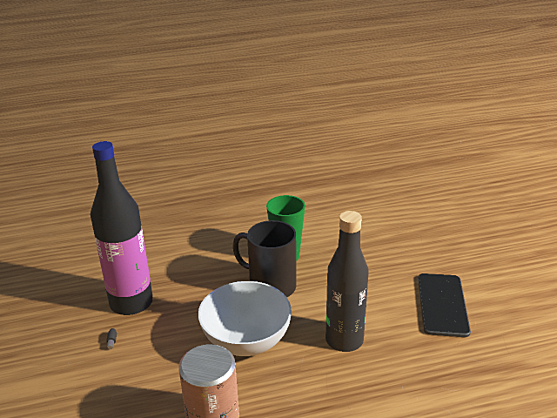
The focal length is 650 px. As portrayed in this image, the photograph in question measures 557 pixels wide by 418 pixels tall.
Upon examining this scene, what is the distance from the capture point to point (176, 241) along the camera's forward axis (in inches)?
49.49

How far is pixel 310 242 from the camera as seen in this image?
1247 millimetres

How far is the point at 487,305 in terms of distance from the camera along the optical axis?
3.576ft

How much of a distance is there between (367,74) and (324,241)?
2.897 ft

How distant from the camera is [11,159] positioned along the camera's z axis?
155.9 cm

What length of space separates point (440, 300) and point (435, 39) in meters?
1.38

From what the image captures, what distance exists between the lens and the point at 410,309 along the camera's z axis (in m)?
1.08

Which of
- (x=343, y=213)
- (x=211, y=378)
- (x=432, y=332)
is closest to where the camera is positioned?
(x=211, y=378)

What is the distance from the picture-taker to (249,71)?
2017 mm

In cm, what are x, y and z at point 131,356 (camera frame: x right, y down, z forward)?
(-22.9, 23.1, 100.0)

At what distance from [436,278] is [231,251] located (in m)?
0.38

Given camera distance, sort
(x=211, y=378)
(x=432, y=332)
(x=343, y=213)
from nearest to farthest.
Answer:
(x=211, y=378), (x=343, y=213), (x=432, y=332)

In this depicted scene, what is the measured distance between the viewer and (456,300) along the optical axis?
1.09 meters

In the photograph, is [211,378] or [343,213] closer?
[211,378]

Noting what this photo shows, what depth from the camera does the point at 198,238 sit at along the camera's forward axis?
126.6 cm

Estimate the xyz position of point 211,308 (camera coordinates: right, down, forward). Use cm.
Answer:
(-10.7, 16.1, 103.6)

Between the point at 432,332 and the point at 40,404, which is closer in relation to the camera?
the point at 40,404

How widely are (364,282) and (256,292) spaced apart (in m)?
0.20

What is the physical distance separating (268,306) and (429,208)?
1.518 feet

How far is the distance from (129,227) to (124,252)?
45mm

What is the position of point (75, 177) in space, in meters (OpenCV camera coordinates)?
(-0.472, -0.074, 1.480)

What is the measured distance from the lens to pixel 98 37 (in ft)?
7.73
